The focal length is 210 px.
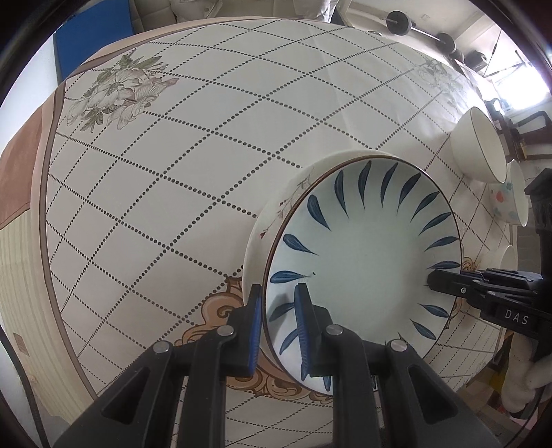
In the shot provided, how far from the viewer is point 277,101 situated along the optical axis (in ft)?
0.590

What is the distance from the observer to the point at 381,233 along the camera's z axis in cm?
15.1

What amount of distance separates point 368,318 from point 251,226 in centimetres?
12.5

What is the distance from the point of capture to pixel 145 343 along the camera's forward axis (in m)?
0.165

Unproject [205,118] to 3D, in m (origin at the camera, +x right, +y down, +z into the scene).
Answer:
(-0.069, -0.112, 0.173)

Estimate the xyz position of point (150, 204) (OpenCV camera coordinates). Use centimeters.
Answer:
(-11.5, -2.7, 16.8)

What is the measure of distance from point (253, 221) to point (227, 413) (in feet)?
0.718

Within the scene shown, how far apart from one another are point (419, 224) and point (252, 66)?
231 mm

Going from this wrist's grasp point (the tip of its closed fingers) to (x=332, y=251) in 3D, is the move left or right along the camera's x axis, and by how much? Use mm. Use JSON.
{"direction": "right", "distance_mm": 39}

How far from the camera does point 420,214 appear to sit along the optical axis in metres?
0.148

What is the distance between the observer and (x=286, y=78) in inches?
7.12

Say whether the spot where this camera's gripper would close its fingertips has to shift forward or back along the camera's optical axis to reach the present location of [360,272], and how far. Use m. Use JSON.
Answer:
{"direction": "forward", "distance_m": 0.019}

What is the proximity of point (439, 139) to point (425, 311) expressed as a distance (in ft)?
0.728

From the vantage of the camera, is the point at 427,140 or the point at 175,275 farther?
the point at 427,140

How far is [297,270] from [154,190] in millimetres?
145

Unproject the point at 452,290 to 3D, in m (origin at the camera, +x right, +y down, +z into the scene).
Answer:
(0.145, 0.046, 0.127)

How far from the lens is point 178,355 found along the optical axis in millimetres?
67

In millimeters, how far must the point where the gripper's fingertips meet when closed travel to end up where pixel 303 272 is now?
22

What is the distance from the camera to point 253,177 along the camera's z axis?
17.8cm

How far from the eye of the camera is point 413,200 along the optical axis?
14.4 cm

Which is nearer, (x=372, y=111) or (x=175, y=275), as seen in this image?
(x=175, y=275)

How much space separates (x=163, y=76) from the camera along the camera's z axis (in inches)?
6.52

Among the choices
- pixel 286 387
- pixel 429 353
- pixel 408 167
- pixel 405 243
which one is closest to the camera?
pixel 408 167

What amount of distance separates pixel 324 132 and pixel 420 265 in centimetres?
15.3

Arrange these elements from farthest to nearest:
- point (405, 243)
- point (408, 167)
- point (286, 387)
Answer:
point (286, 387) > point (405, 243) > point (408, 167)

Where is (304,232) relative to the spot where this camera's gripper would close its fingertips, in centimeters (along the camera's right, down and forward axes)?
(1.8, -3.6, 0.4)

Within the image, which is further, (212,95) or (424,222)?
(212,95)
